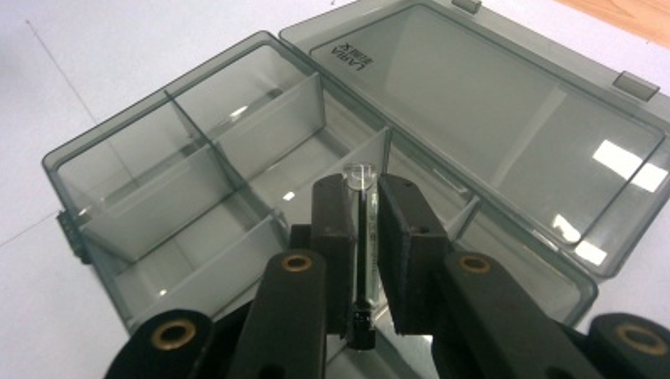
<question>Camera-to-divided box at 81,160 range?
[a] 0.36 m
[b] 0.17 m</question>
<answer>[b] 0.17 m</answer>
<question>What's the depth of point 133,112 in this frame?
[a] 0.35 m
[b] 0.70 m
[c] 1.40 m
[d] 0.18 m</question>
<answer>[d] 0.18 m</answer>
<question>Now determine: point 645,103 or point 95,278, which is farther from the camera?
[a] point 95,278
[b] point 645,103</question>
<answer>[b] point 645,103</answer>
